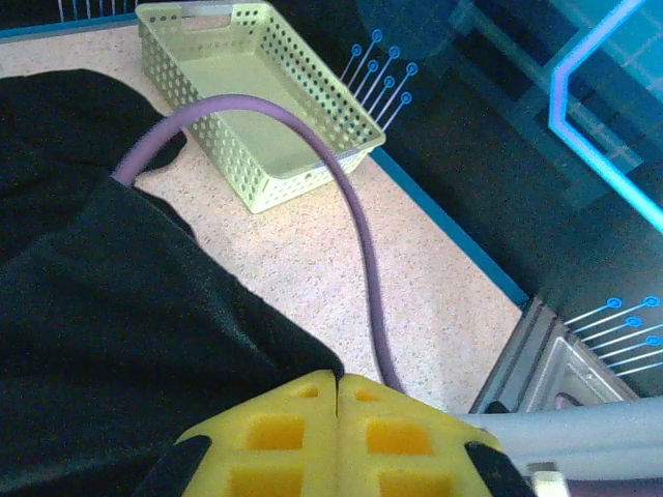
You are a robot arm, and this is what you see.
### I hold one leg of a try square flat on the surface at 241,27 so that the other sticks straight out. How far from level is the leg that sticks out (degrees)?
~3 deg

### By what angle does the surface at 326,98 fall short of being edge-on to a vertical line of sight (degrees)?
~5 deg

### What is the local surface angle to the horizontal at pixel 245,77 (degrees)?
~1 deg

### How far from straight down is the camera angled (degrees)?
~40 deg

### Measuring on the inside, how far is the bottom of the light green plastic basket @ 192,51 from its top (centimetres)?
~7.8 centimetres

